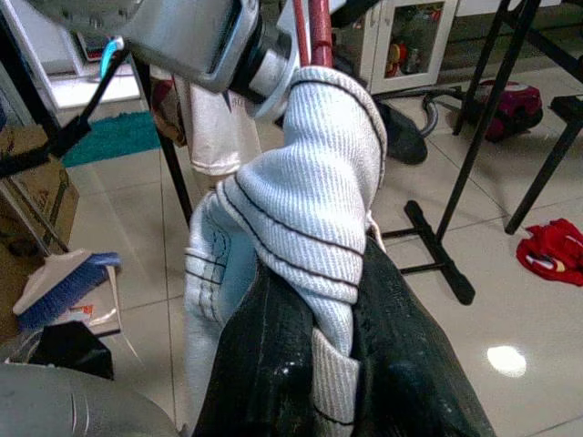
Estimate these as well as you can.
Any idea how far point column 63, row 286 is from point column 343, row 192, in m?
1.120 metres.
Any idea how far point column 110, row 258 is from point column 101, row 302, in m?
0.127 metres.
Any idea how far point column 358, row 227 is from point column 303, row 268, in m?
0.014 metres.
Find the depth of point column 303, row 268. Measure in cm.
6.3 centimetres.
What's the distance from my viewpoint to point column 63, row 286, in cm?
98.5 centimetres.
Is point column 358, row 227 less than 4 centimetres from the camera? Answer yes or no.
No.
